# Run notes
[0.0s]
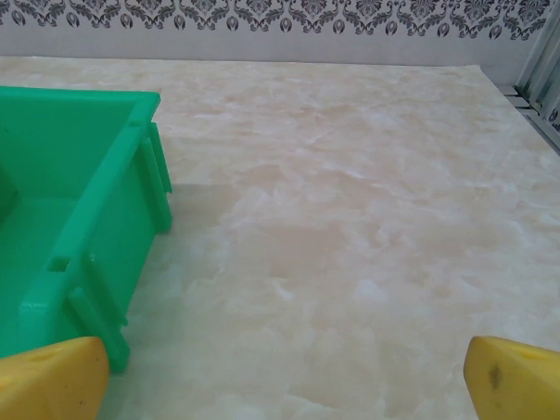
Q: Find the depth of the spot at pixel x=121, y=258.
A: 17.8 cm
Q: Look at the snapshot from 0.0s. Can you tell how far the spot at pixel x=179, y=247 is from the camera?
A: 22.8 cm
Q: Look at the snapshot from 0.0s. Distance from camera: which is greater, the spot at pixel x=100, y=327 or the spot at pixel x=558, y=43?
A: the spot at pixel x=558, y=43
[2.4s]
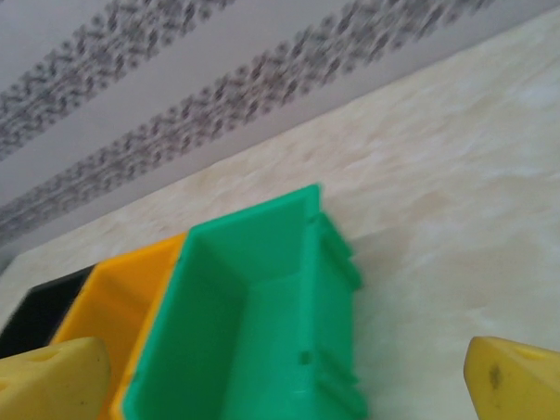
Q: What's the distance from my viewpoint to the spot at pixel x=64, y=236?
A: 72.1 cm
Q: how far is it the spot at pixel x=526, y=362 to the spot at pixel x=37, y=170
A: 71.9 cm
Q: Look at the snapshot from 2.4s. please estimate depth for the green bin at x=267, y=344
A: 27.8 cm
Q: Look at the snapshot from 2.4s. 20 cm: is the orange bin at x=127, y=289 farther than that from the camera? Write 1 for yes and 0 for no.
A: 1
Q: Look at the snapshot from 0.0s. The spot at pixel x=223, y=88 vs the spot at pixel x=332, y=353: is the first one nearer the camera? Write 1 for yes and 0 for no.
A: 0
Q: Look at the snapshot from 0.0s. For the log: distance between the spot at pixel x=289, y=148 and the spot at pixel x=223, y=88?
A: 12.9 cm
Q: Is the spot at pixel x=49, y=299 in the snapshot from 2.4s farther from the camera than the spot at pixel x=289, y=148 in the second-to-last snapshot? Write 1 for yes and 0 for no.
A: 1
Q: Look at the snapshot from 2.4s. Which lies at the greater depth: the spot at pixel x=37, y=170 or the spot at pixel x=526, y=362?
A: the spot at pixel x=37, y=170
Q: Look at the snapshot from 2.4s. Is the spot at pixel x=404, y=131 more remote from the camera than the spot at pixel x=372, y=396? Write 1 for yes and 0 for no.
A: 1
